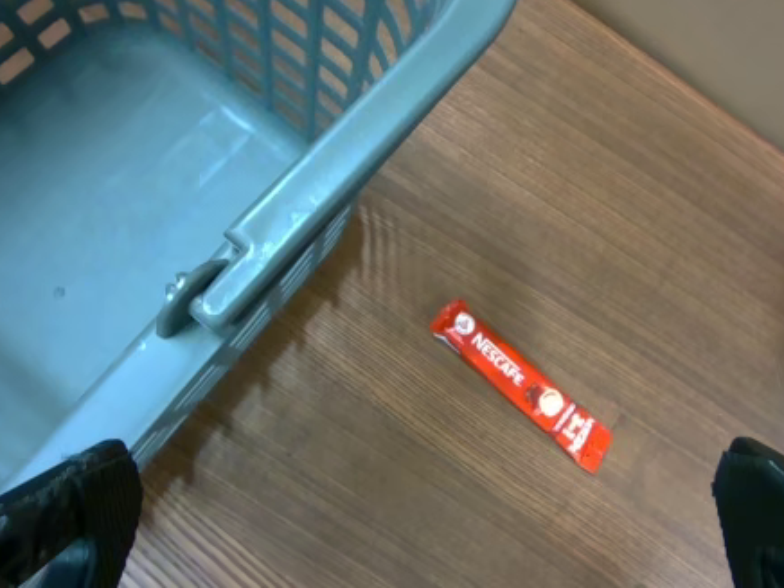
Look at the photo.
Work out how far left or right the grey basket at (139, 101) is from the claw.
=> 209 mm left.
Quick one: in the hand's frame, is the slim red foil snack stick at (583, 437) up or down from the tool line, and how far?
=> 225 mm down.
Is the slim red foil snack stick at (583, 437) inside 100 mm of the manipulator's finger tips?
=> no
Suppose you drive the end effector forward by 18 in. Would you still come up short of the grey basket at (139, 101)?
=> no
